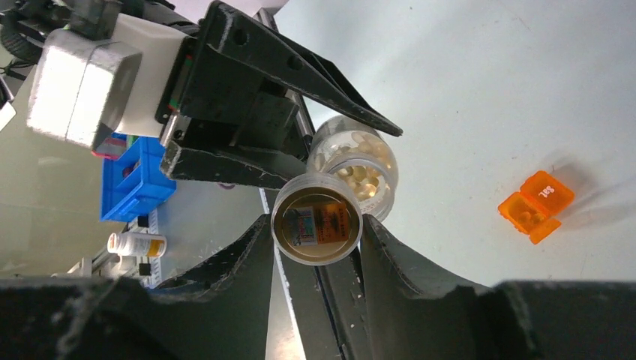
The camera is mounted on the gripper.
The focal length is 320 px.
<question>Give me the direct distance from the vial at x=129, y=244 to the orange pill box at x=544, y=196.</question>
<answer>Approx. 70.6cm.</answer>
